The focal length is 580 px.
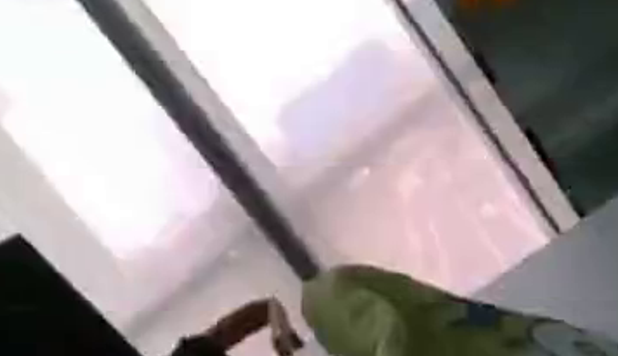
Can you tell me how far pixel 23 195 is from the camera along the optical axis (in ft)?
6.337

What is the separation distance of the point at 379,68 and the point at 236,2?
0.444 meters

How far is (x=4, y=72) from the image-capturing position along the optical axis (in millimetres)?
1858

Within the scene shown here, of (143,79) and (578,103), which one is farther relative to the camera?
(143,79)

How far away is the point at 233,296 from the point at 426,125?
0.834m

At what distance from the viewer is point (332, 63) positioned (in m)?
1.679

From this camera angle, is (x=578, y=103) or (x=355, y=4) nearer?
(x=578, y=103)

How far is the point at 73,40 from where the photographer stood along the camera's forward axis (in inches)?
71.31

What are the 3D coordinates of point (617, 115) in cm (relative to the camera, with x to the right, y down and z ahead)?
(58.0, -11.9, 104.7)

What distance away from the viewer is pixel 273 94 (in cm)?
173.7

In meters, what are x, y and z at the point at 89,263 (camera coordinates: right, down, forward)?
(-0.725, 0.286, 1.946)

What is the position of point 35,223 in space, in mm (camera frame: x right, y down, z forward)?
(-890, 153, 1945)

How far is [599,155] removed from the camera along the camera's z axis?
1.389 m

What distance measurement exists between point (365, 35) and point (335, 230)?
581 mm

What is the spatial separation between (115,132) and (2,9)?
1.527 ft

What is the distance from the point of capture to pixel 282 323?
141.4 cm

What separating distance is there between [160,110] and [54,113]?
13.29 inches

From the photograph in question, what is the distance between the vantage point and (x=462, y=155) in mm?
1659

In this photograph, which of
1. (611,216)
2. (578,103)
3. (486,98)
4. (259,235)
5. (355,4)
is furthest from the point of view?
(259,235)

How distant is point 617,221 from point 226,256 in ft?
4.831

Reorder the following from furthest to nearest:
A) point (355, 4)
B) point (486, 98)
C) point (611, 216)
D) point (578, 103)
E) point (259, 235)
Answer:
point (259, 235) > point (355, 4) > point (486, 98) > point (578, 103) > point (611, 216)

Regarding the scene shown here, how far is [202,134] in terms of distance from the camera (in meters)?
1.794

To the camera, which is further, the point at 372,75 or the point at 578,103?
the point at 372,75
